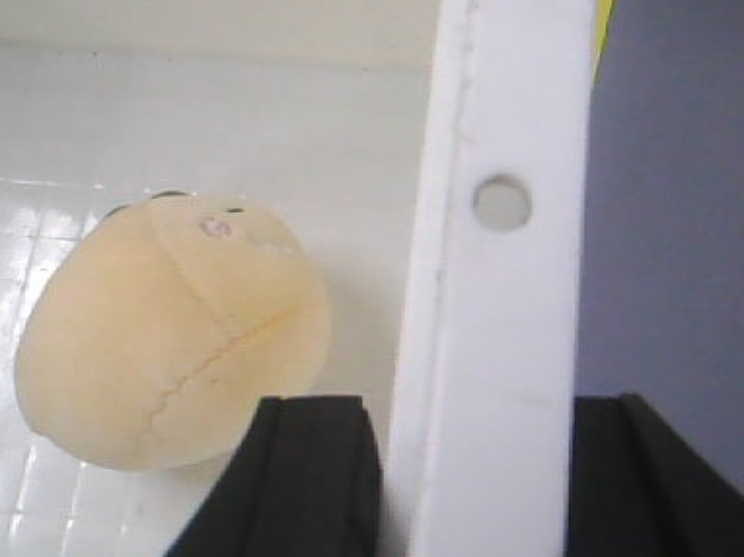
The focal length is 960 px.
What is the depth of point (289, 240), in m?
0.284
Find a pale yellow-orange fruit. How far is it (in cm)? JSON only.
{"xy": [186, 312], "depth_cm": 25.8}
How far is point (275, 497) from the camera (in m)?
0.092
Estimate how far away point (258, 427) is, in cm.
10.4
